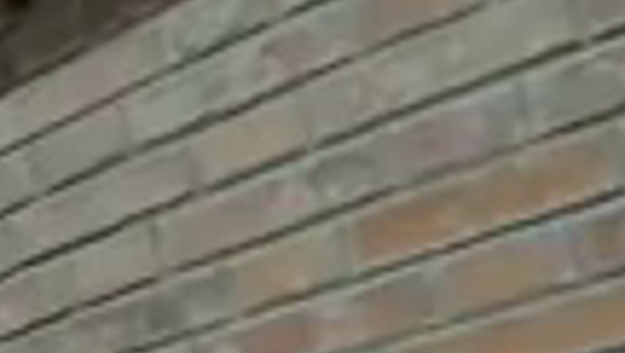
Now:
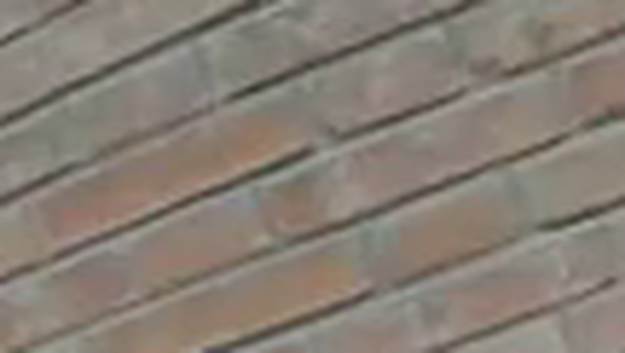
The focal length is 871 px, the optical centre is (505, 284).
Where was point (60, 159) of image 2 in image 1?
[377, 183]
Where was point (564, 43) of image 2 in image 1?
out of view
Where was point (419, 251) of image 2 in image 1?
out of view
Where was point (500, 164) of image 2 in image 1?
out of view
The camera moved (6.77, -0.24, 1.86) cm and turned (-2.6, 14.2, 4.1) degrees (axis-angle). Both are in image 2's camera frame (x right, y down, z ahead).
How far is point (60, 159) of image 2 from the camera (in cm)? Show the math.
Match in image 1: (377, 183)
Lens distortion: too large to triangulate
Estimated depth ≈ 65.3 cm
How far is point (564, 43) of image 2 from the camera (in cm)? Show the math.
Match in image 1: out of view, so can't triangulate
Estimated depth ≈ 64.5 cm
